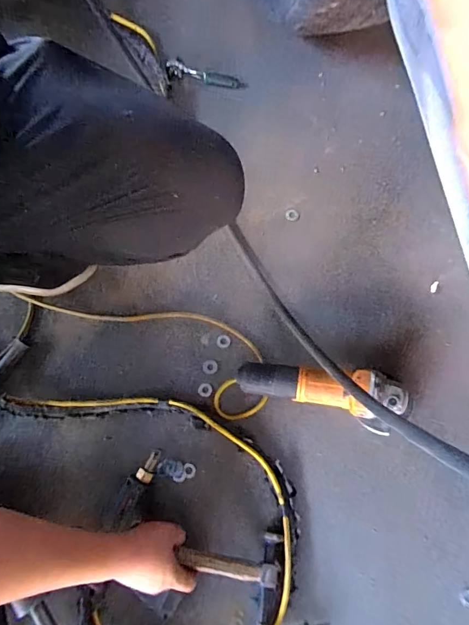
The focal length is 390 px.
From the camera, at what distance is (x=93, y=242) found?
1.508 feet

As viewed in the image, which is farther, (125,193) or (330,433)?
(330,433)

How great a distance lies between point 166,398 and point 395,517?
42.7 cm

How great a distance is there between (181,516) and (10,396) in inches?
13.64

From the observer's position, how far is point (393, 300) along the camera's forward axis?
712 mm

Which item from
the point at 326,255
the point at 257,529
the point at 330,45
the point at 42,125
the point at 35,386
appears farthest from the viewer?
the point at 330,45

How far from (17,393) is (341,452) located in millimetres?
554

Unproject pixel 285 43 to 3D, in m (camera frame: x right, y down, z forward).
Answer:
(0.107, -0.563, 0.850)

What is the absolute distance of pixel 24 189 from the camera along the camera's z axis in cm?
38.4

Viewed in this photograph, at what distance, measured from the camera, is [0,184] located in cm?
37.3

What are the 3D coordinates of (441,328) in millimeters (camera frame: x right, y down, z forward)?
(371, 31, 699)

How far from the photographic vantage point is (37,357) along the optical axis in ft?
2.207

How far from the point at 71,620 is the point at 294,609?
328 millimetres

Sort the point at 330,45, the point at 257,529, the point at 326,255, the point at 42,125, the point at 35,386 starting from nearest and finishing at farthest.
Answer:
the point at 42,125 → the point at 257,529 → the point at 35,386 → the point at 326,255 → the point at 330,45

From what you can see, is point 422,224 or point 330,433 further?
point 422,224

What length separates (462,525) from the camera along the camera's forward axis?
1.972 feet

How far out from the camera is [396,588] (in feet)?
1.941

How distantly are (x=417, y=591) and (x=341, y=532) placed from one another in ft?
0.462

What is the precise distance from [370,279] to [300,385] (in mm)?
258

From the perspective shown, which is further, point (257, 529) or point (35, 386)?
point (35, 386)

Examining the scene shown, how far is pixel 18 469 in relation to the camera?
2.054ft

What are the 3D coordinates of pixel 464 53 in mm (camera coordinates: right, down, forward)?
(114, -127, 201)

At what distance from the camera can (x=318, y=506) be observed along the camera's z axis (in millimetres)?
620
